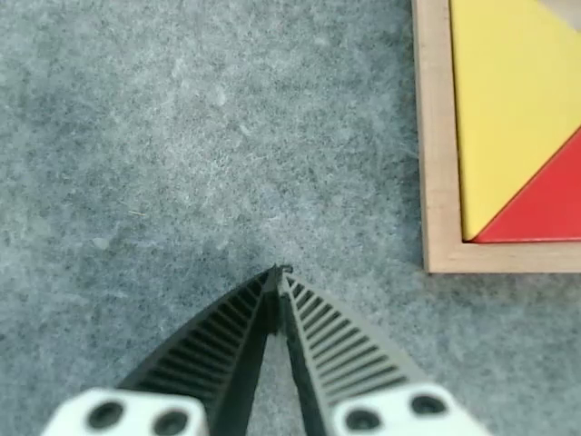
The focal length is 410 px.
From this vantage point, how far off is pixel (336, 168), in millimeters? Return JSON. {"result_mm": 140}
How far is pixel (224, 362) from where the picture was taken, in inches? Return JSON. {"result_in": 3.6}
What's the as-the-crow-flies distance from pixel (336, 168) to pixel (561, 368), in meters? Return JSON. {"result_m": 0.093}
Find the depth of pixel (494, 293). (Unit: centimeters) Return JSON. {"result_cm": 12.9}
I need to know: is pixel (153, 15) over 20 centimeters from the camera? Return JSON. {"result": false}
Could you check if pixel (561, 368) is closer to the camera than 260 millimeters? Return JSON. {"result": true}
